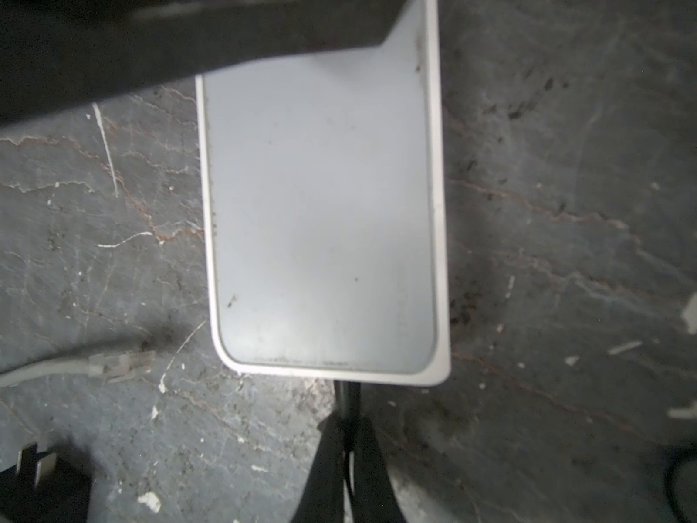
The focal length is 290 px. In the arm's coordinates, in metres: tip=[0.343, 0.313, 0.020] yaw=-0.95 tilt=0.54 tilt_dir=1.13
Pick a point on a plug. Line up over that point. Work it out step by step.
Plug: at (348, 398)
Going straight down, the gripper lands at: (355, 417)
Gap right in the picture ≈ 0.002 m
Gap up in the picture ≈ 0.013 m
Picture right, in the arm's axes = (cos(yaw), sin(yaw)) = (cos(-0.95), sin(-0.95)) = (0.582, -0.813)
Picture up, in the arm's axes = (-sin(yaw), cos(yaw)) = (0.813, 0.582)
Move = gap right × picture right + gap up × picture up = 0.002 × (0.582, -0.813) + 0.013 × (0.813, 0.582) = (0.012, 0.006) m
Goal = tip + move = (0.343, 0.313) + (0.012, 0.006) = (0.355, 0.319) m
Distance to move = √(0.012² + 0.006²) = 0.013 m
Lined up already (within 0.02 m)? 0.013 < 0.02, so yes
